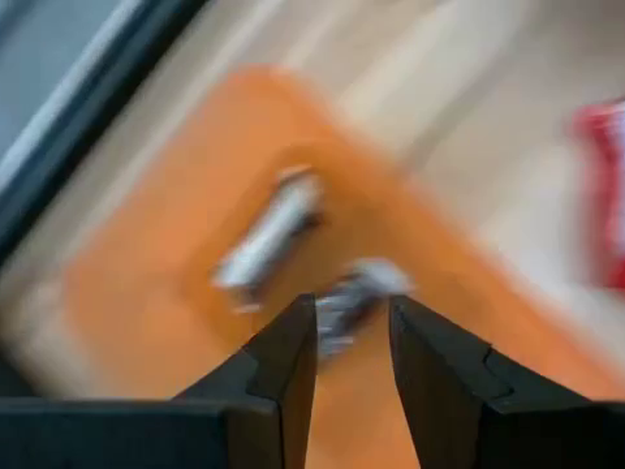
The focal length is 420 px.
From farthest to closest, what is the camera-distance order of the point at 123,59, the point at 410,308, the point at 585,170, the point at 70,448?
the point at 123,59 > the point at 585,170 > the point at 410,308 > the point at 70,448

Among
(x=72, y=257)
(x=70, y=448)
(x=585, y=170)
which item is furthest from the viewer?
(x=72, y=257)

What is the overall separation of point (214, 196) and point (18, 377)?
0.149 metres

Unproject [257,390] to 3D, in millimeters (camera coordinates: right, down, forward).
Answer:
(-8, 22, 60)

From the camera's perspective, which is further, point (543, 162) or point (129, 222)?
point (129, 222)

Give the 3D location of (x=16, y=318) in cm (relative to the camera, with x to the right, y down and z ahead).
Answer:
(-17.1, 4.8, 24.1)

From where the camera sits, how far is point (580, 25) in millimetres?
188

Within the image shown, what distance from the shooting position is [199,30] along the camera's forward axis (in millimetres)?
223

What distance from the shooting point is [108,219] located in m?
0.230

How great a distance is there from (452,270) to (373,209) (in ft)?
0.154

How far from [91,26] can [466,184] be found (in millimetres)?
214

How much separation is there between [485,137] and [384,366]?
0.385 feet

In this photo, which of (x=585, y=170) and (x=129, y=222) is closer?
(x=585, y=170)

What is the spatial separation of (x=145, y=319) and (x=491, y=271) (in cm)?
17.6

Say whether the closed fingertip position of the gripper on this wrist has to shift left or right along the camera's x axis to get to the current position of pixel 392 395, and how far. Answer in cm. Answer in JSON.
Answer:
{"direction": "right", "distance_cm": 2.7}

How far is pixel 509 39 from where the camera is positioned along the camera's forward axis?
193 millimetres

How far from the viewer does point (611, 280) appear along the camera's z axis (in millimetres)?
177

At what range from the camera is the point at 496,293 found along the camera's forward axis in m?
0.192

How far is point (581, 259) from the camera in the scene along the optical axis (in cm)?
18.5

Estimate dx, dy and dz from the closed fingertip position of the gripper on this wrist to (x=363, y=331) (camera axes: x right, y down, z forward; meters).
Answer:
(0.014, 0.027, 0.094)

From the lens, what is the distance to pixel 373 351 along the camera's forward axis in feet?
0.662

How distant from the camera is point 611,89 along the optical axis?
0.605 feet

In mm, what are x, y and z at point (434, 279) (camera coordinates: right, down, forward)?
(57, 21, 197)

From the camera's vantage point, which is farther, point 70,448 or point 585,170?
point 585,170

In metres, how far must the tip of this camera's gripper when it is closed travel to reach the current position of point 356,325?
0.091

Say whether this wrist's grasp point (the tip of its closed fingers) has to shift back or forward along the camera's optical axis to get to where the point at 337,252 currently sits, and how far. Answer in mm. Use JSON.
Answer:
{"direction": "forward", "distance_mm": 97}

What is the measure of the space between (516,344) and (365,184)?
101 millimetres
